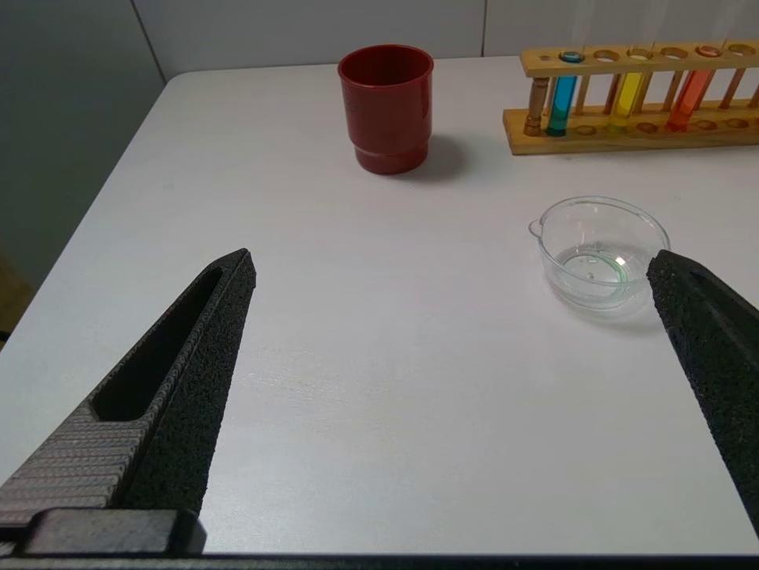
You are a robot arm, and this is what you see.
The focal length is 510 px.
Query: How wide should I open the fingers to get around the dark-red opaque cup?
Result: Something like 7.3 cm.
Query: What's the overall length of the dark-red opaque cup?
Result: 11.5 cm or so.
Query: How far off is the wooden rack from whoever took this picture?
Result: I'd say 49.0 cm.
